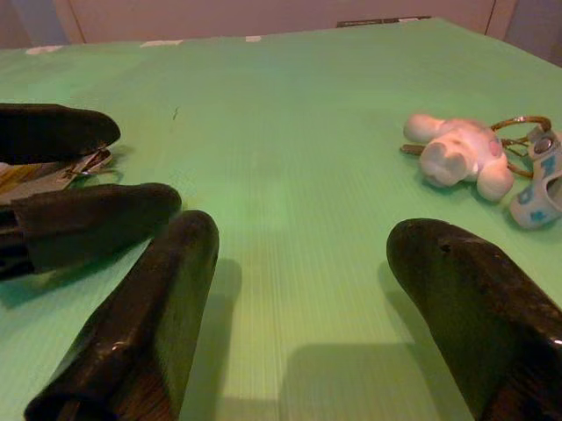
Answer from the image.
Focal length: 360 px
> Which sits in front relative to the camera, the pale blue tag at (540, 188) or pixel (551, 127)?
pale blue tag at (540, 188)
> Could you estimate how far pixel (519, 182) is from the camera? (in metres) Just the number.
0.156
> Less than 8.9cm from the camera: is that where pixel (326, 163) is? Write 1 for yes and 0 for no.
0
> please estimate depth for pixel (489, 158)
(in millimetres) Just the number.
141
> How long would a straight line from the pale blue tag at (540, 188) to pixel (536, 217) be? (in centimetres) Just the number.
1.2
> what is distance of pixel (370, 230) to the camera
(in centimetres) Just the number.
13.6
